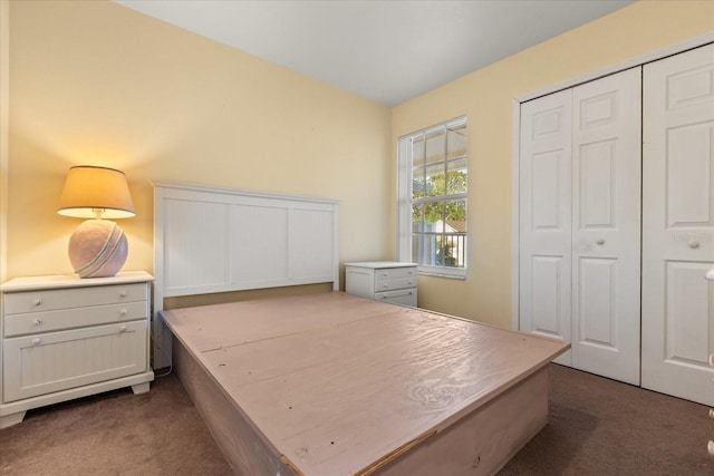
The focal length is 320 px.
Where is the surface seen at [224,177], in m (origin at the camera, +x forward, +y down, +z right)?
(2.57, -0.48, -1.05)

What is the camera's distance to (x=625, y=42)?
2.08 m

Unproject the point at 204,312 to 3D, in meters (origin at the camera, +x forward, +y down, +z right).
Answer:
(2.14, 0.50, -1.01)

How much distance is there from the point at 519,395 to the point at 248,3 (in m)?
2.69

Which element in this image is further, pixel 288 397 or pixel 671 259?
pixel 671 259

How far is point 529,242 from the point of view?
254cm

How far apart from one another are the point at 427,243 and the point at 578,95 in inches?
69.9

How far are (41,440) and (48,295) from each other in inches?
25.8

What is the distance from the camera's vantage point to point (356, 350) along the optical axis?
1478mm

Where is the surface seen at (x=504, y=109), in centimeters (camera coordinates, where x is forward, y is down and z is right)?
(269, -107, 123)

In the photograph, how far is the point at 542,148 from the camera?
2.46 metres

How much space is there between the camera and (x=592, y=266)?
2203 millimetres

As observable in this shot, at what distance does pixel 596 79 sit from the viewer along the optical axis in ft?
7.20

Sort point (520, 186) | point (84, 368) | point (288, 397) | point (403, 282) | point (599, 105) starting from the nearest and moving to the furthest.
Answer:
point (288, 397) → point (84, 368) → point (599, 105) → point (520, 186) → point (403, 282)

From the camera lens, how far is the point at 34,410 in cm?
165

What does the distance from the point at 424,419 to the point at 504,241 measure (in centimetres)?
212

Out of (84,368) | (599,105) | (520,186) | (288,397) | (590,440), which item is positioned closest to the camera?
(288,397)

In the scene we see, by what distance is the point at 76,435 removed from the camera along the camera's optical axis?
4.78ft

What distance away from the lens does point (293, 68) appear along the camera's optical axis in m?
2.90

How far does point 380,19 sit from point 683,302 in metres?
2.58

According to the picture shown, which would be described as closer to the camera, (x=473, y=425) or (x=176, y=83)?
(x=473, y=425)

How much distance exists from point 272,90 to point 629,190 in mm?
2774

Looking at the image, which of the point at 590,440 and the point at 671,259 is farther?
the point at 671,259
